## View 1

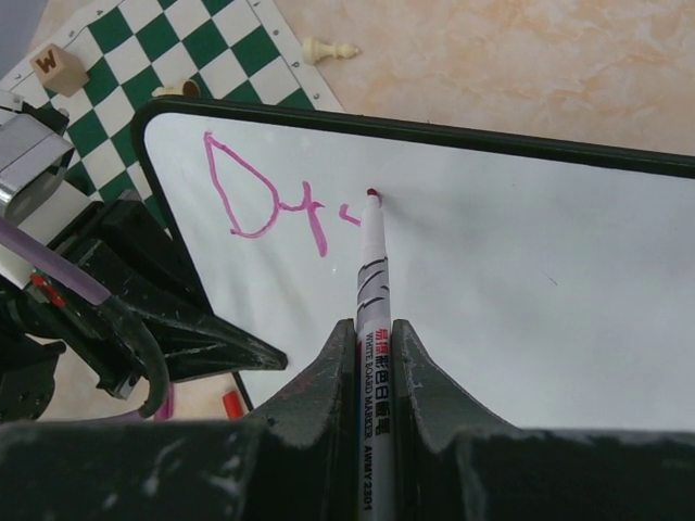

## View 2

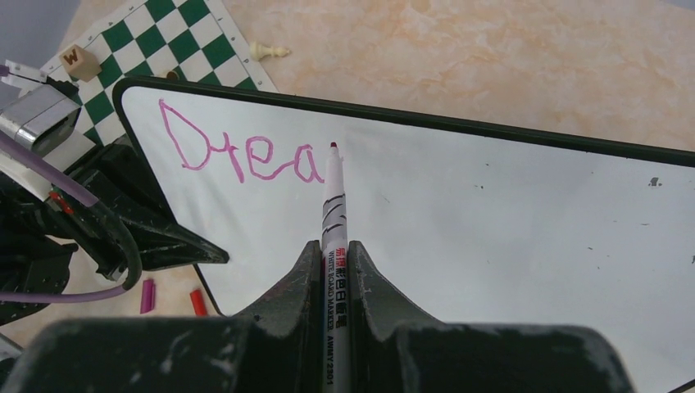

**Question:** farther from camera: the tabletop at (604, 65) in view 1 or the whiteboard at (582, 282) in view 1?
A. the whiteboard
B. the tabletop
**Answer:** B

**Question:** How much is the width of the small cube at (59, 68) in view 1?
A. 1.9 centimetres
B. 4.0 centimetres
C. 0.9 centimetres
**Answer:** B

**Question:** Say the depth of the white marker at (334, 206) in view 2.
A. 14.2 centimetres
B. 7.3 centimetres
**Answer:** A

